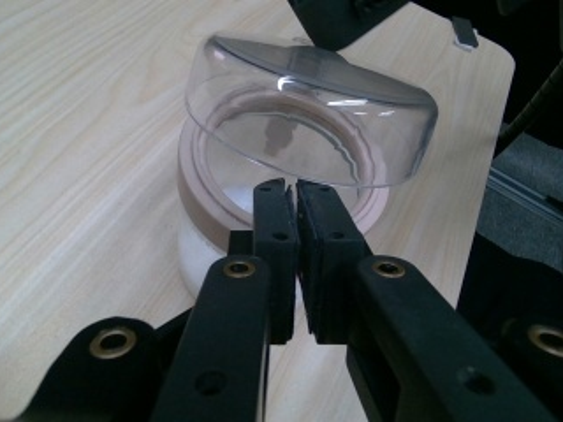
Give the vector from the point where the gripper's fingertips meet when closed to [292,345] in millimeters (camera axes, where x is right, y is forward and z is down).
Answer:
(1, 87, 68)

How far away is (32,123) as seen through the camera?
0.754ft

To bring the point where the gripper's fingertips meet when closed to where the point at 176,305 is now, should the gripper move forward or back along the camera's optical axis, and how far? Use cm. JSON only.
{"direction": "forward", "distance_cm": 8.3}

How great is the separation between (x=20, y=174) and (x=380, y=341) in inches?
8.89

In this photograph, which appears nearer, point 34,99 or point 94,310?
point 94,310

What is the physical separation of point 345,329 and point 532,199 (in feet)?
4.671

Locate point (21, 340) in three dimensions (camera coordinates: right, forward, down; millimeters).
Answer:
(-120, 170, 60)

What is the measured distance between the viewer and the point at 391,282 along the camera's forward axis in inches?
2.80

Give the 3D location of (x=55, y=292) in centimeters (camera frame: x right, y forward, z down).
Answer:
(-11.2, 18.4, 4.1)

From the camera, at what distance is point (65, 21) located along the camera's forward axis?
282 millimetres

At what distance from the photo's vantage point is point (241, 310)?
63 millimetres

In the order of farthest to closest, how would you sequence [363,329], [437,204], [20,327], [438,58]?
[438,58]
[437,204]
[20,327]
[363,329]

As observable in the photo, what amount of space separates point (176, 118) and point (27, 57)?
114 millimetres

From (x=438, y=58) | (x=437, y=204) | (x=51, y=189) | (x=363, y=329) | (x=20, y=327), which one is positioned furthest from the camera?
(x=438, y=58)

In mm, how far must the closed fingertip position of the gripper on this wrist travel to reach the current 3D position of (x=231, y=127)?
33

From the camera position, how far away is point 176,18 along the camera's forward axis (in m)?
0.314

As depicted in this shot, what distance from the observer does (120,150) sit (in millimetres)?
235

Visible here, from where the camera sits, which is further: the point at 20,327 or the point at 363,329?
the point at 20,327

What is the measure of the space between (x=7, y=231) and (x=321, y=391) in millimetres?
182

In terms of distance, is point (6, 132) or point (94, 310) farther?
point (6, 132)

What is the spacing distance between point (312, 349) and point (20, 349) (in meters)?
0.139

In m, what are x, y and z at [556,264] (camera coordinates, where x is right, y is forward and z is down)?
(0.807, 1.147, 0.158)

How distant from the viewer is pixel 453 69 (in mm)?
366

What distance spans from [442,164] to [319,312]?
0.810 feet

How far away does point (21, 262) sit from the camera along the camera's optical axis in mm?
187

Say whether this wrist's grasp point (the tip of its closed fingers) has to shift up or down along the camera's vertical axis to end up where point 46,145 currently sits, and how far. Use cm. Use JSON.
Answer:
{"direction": "up", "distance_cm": 4.2}

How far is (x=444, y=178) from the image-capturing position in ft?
0.943
